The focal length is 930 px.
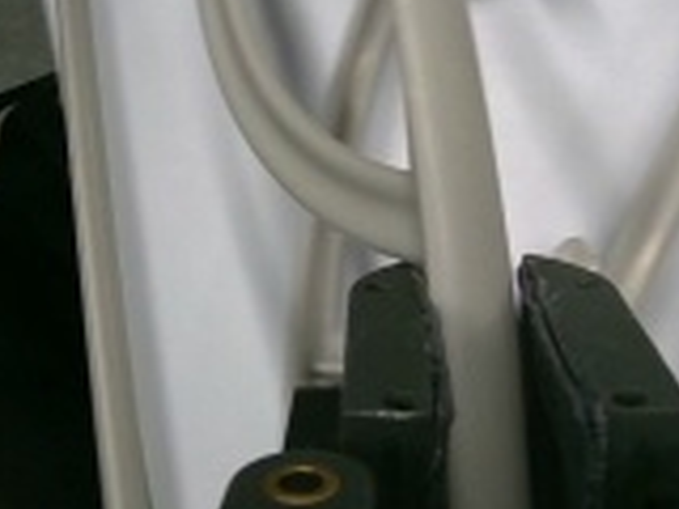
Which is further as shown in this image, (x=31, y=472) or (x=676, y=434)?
(x=31, y=472)

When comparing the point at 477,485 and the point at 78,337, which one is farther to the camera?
the point at 78,337

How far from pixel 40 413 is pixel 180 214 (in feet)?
0.310

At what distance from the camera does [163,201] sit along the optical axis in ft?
0.769

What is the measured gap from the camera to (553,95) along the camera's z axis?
22.1 cm

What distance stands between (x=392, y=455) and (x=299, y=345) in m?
0.128

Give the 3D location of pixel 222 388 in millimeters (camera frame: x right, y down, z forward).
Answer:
(-26, 30, 210)

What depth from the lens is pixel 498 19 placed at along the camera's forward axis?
0.765 feet

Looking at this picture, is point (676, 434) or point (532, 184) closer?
point (676, 434)

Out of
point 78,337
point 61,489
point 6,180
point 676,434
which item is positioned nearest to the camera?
point 676,434

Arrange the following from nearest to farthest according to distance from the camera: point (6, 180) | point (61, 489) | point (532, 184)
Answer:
point (532, 184)
point (61, 489)
point (6, 180)

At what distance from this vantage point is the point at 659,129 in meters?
0.211

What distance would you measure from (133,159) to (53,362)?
0.305 ft

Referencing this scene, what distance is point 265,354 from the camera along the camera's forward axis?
0.211m

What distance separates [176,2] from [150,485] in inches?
5.23

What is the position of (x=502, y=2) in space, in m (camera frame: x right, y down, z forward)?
(0.042, -0.064, 0.235)

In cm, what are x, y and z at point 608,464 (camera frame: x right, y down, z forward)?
(2.2, 1.7, 7.2)

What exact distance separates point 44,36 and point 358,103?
104.8 cm

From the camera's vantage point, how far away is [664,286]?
19.5 cm

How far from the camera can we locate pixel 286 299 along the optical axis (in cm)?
21.5

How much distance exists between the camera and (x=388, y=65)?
235 mm

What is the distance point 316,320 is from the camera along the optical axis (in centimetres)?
20.5

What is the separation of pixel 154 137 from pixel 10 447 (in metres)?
0.104
